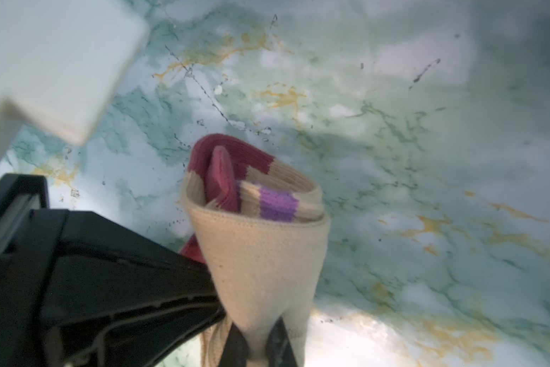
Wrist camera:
Aiming the tool tip at the socks at pixel (255, 242) without moving forward requires 0.2 cm right and 4.0 cm up.
The range from the camera to the socks at pixel (255, 242) is 7.5 cm.
